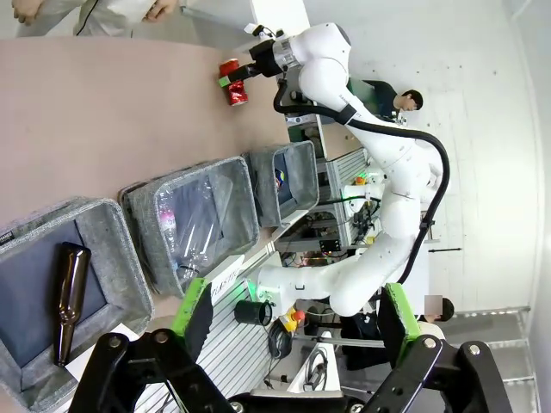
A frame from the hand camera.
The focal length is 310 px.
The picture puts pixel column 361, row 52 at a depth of 2757 millimeters.
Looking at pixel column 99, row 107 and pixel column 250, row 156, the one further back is pixel column 250, row 156.
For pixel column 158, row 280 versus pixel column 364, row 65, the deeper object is pixel column 364, row 65.
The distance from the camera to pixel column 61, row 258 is 390 millimeters.
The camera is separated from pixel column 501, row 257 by 2816 millimeters.
